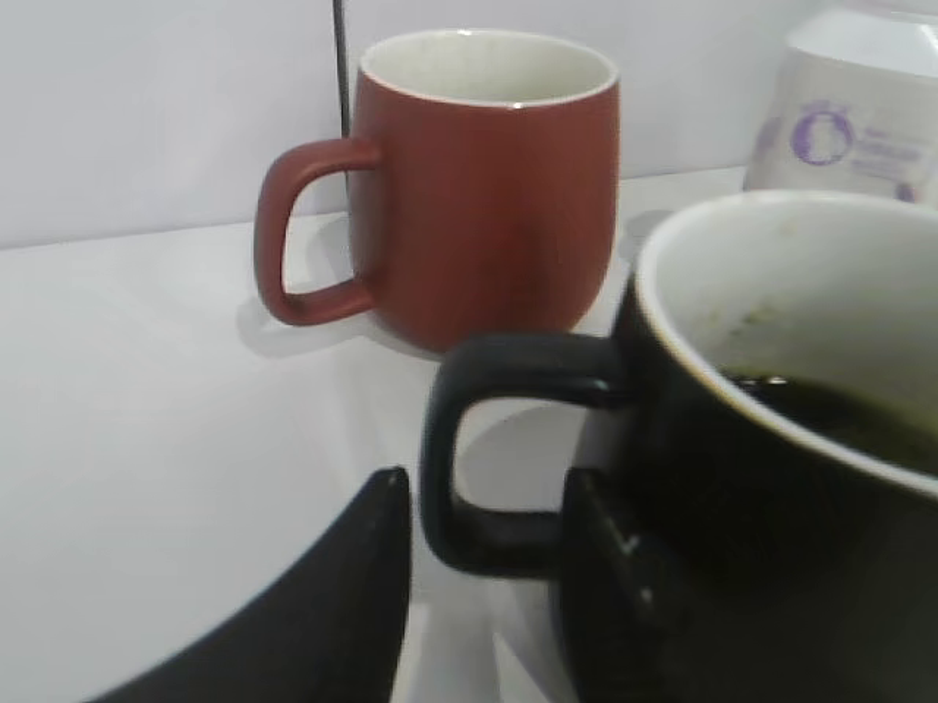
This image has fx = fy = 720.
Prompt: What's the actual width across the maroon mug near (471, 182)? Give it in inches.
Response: The width of the maroon mug near (471, 182) is 4.1 in.

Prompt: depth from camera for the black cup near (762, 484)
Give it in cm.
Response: The range from the camera to the black cup near (762, 484) is 9.0 cm.

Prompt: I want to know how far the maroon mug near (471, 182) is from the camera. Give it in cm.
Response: The camera is separated from the maroon mug near (471, 182) by 19.6 cm.

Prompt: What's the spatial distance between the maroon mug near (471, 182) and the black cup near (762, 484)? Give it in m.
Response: From the maroon mug near (471, 182) to the black cup near (762, 484) it is 0.127 m.

